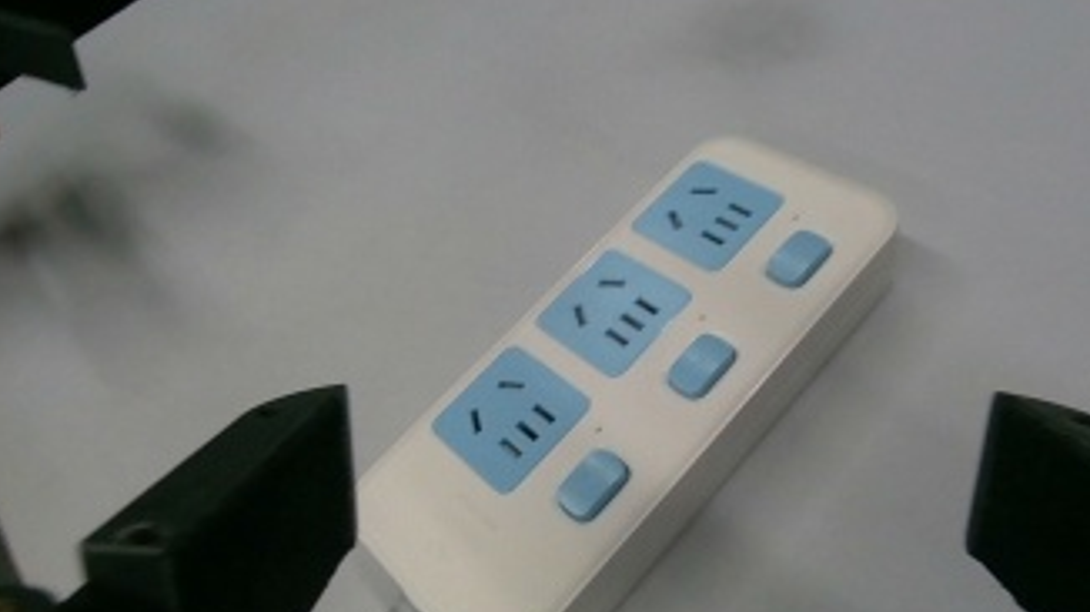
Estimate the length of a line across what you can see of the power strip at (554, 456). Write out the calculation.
Real span ≈ 7.4 cm
Edge pixels: (461, 377), (664, 551)
Span in pixels = √((664 - 461)² + (551 - 377)²) = 267 px
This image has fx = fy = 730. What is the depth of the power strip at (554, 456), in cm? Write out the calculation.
Distance = focal length × real span / span in pixels = 730 × 7.4 / 267 = 20.2 cm
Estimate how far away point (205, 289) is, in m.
0.309
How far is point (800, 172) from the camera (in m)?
0.217
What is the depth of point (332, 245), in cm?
30.2
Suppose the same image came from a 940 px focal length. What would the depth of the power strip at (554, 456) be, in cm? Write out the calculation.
Distance = focal length × real span / span in pixels = 940 × 7.4 / 267 = 26.1 cm
